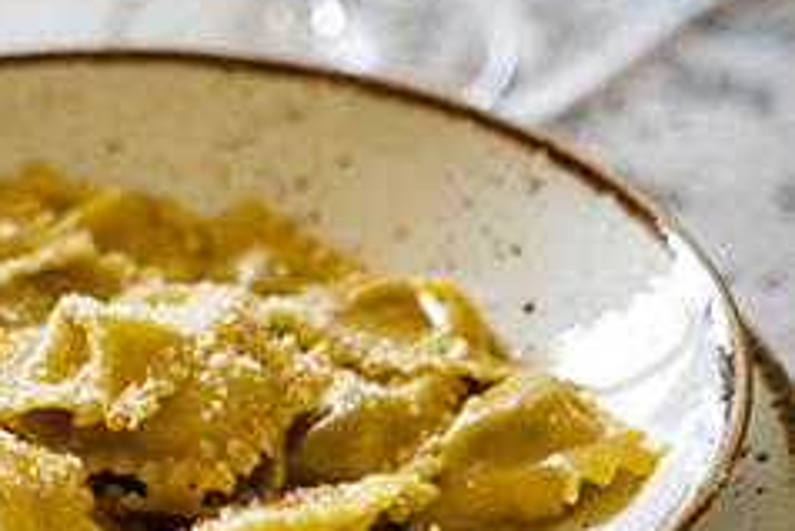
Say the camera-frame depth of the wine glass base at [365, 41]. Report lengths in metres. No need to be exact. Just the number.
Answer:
0.61
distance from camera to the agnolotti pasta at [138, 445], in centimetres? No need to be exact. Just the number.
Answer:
44
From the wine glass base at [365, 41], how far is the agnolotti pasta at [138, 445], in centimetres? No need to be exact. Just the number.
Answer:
20
